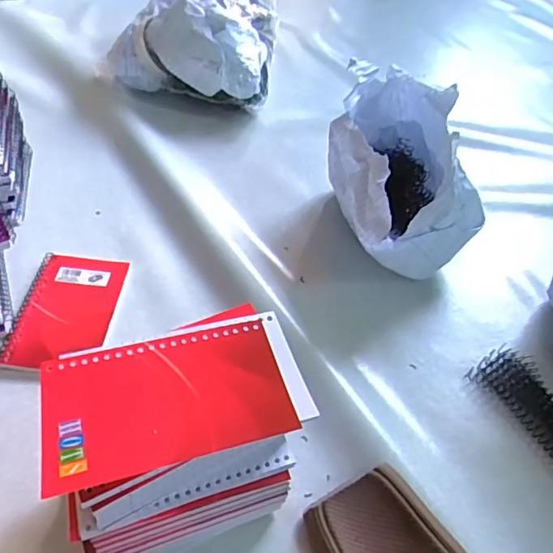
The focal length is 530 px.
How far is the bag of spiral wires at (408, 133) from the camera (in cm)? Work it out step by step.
Opposite edges: (374, 64), (419, 279)
True size ≈ 22.9 cm
Size in the image = √((419 - 374)² + (279 - 64)²) = 220 px
Distance = focal length · true size / size in the image = 530 · 22.9 / 220 = 55.2 cm
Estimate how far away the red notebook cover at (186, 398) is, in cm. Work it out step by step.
Opposite edges: (40, 432), (278, 370)
True size ≈ 13.4 cm
Size in the image = √((278 - 40)² + (432 - 370)²) = 246 px
Distance = focal length · true size / size in the image = 530 · 13.4 / 246 = 28.9 cm
